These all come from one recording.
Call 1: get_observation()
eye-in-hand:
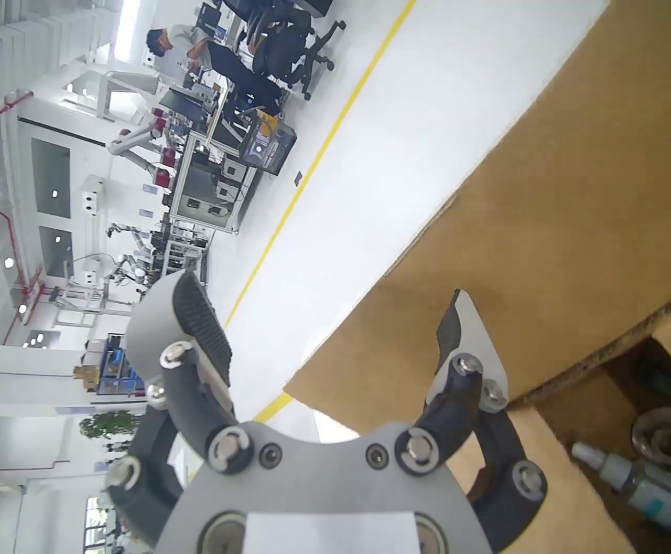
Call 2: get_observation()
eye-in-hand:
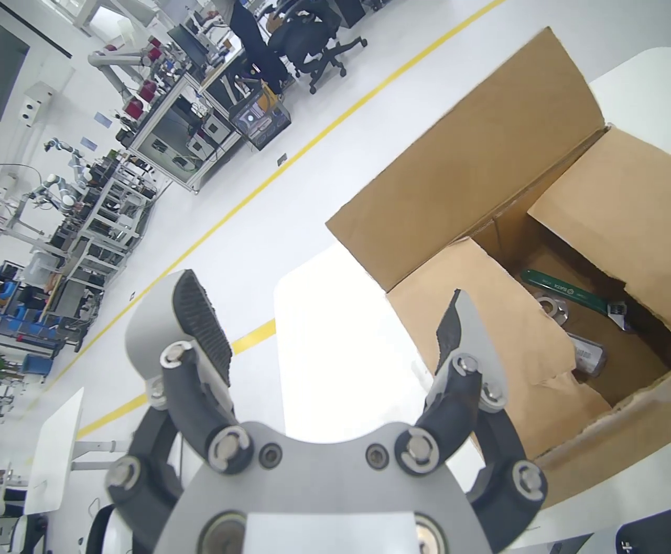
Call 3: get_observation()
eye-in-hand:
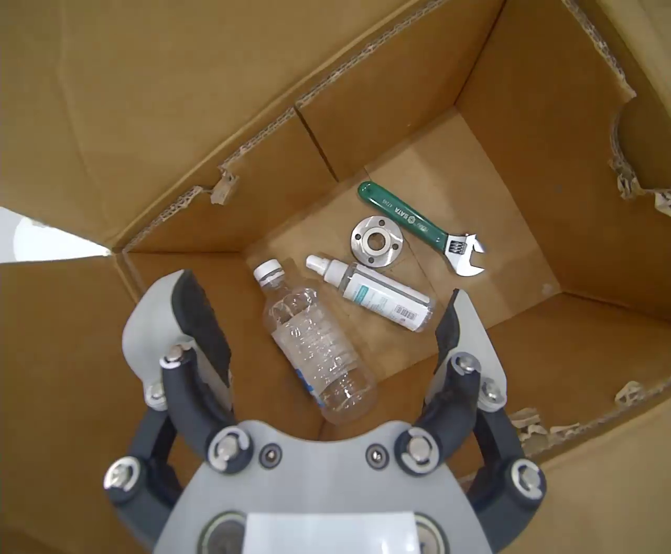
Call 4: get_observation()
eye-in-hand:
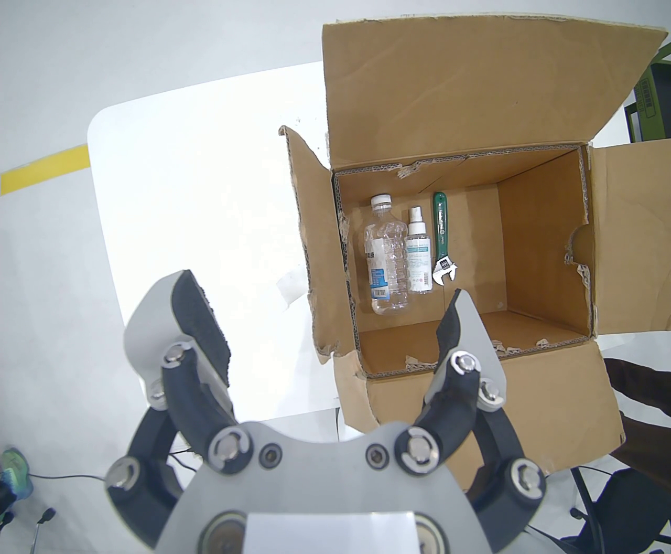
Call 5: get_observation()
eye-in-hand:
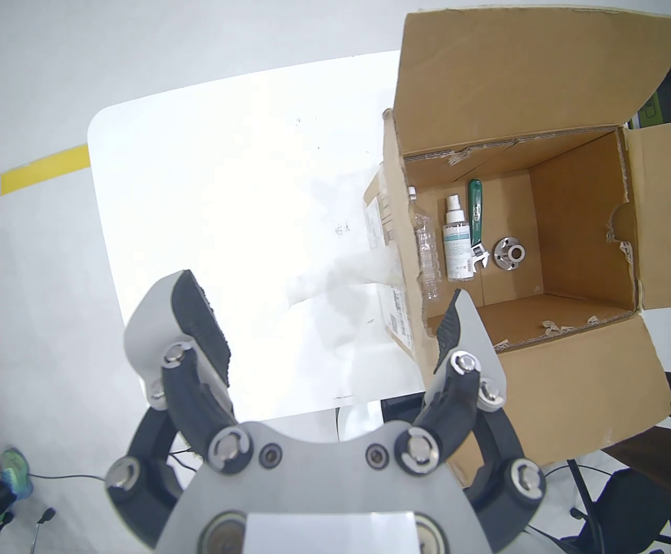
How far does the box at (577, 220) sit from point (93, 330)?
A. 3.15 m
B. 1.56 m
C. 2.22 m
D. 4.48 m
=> B
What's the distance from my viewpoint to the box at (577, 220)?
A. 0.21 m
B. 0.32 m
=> B
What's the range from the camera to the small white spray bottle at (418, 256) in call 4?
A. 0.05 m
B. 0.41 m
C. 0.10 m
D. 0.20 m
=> B
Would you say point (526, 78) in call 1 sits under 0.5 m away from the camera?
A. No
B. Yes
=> A
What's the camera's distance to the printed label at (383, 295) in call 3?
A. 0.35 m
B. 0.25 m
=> B
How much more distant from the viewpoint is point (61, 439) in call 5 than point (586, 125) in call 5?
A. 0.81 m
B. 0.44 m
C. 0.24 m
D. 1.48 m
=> A
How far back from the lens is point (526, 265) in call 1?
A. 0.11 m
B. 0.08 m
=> A
